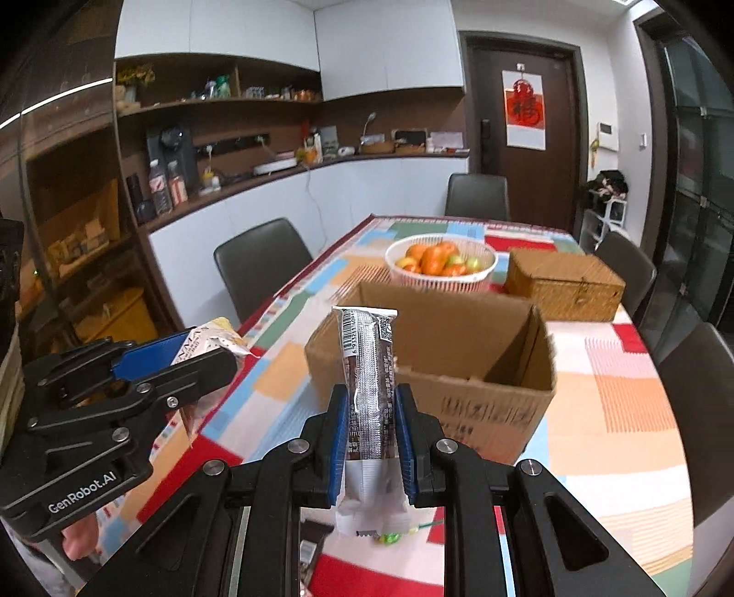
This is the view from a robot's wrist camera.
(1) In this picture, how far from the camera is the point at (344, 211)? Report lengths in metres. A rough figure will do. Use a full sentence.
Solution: The camera sees the point at (344, 211) at a depth of 2.00 m.
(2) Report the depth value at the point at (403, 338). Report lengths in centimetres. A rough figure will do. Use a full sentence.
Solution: Along the camera's viewing axis, the point at (403, 338) is 39 cm out.
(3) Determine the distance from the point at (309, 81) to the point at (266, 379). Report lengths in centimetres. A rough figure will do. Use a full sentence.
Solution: The Euclidean distance from the point at (309, 81) to the point at (266, 379) measures 238 cm.
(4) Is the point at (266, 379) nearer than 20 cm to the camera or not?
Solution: No.
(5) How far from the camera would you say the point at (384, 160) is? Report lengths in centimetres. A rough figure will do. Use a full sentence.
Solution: From the lens, the point at (384, 160) is about 180 cm away.
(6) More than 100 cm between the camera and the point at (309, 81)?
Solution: Yes.
